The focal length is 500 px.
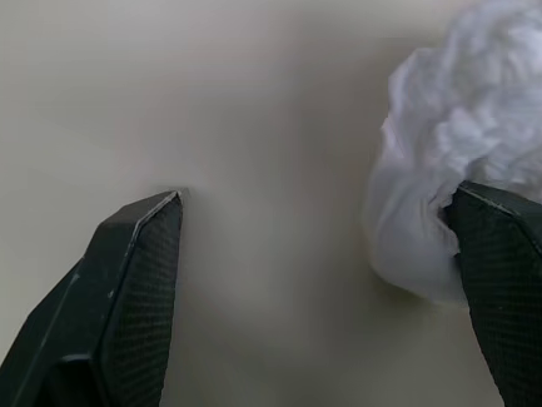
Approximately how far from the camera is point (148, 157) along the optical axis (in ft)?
0.37

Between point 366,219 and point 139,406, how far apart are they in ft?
0.18

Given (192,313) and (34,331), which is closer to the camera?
(34,331)

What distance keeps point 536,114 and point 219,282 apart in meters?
0.07

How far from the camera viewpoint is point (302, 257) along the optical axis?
0.10m

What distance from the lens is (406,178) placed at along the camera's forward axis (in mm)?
93

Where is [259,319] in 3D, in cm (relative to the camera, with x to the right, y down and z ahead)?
(-0.2, 2.4, 10.3)

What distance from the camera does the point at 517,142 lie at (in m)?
0.09

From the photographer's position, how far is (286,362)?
0.10 meters

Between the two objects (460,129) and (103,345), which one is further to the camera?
(460,129)

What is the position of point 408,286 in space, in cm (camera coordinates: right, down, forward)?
(2.6, 1.6, 9.5)

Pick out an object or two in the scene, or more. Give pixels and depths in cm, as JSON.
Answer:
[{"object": "crumpled white tissue", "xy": [531, 159], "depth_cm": 8.8}]

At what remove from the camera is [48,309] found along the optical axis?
0.06 meters

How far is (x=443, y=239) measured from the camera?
0.09 metres

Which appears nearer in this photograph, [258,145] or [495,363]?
[495,363]

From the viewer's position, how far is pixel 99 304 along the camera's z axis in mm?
64

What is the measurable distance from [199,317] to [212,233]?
1.7 centimetres

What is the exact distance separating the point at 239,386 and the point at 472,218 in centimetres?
5.4
